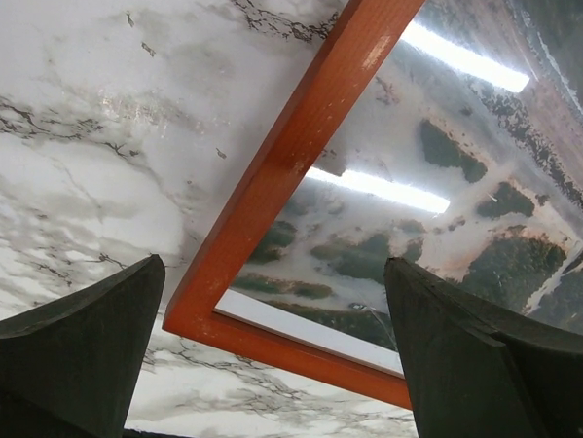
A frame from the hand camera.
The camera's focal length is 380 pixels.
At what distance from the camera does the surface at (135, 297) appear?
12.1 cm
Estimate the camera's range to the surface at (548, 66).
17.5 cm
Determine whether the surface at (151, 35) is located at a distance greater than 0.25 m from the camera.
no
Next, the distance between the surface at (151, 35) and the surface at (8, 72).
6.3 cm
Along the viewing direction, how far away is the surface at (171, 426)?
29.5 cm
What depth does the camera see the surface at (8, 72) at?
15.8 cm
